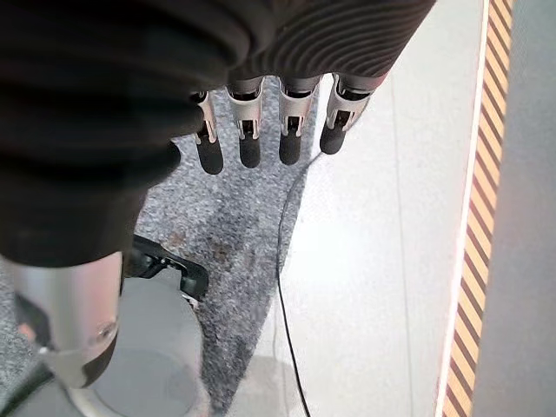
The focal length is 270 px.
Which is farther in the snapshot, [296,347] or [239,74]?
[296,347]

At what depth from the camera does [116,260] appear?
6.8 cm

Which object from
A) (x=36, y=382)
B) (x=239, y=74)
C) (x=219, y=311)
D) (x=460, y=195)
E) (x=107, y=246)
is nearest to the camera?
(x=107, y=246)

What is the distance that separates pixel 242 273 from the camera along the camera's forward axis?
0.530 meters

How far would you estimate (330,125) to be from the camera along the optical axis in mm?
152

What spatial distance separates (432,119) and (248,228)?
20.79 inches

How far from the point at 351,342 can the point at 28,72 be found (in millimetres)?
655

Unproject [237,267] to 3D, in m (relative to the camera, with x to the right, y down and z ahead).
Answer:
(-0.054, 0.088, 0.527)

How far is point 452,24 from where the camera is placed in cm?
71.3

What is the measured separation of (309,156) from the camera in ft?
1.904

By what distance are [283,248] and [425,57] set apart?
0.590 m

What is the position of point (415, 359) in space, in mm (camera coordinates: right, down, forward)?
(342, 314, 634)

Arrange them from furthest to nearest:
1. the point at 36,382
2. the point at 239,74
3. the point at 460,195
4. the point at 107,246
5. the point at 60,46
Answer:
the point at 460,195, the point at 36,382, the point at 239,74, the point at 107,246, the point at 60,46

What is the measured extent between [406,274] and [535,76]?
0.713m

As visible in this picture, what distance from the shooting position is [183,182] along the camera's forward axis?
506 millimetres

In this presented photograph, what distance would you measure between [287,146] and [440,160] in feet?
2.126

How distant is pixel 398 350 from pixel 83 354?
69.7 cm

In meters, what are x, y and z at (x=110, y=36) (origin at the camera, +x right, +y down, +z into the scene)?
(-0.024, -0.028, 0.042)

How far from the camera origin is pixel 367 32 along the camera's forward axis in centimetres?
7.6

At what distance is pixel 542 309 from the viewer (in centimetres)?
73.4

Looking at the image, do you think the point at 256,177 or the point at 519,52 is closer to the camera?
the point at 256,177

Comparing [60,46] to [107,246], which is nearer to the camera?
[60,46]

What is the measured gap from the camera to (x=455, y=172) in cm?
68.5
